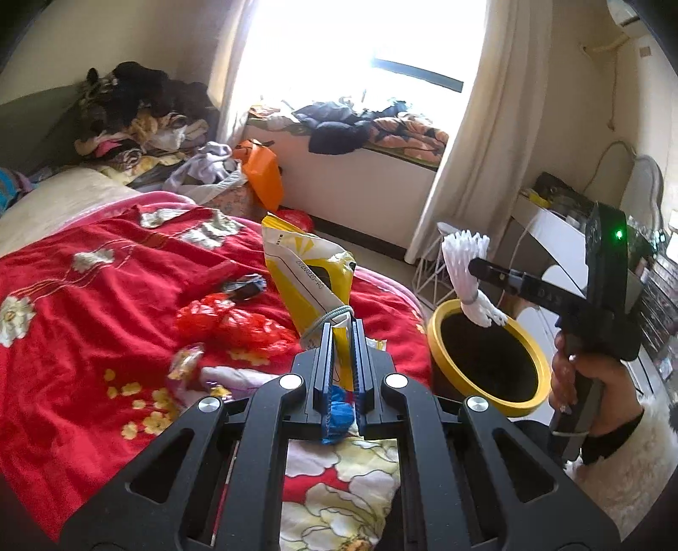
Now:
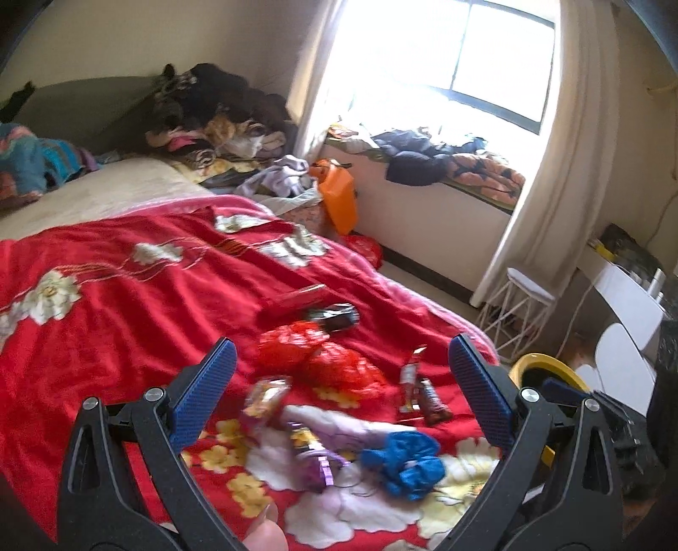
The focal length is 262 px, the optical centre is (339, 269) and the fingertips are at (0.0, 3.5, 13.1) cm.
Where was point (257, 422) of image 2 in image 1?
[178, 384]
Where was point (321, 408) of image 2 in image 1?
[234, 367]
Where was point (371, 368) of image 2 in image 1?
[279, 328]
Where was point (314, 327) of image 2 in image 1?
[221, 297]
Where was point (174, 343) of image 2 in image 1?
[113, 333]
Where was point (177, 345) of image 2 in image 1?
[115, 334]
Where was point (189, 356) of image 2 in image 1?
[123, 340]
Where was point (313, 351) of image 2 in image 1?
[222, 317]
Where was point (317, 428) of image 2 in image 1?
[230, 384]
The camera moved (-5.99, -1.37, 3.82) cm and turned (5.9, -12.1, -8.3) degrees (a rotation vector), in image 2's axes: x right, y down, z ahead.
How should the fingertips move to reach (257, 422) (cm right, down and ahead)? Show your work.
Match in image 1: (178, 384)
Lens distortion: too large to triangulate
Depth ≈ 18.2 cm
Right of the camera ≈ -6.8 cm
Down from the camera ≈ 12.7 cm
Offset = (right, down, depth) − fingertips = (-6.8, 12.7, 18.2) − (0.0, 3.5, 13.1) = (-6.8, 9.2, 5.1) cm
Would closing now pinch that exact spot? no
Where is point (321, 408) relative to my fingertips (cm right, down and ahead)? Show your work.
Match in image 1: (234, 367)
Lens distortion: too large to triangulate
Depth ≈ 23.1 cm
Right of the camera ≈ -1.7 cm
Down from the camera ≈ 13.7 cm
Offset = (right, down, depth) − fingertips = (-1.7, 13.7, 23.1) − (0.0, 3.5, 13.1) = (-1.7, 10.2, 10.0) cm
Would closing now pinch that exact spot? no
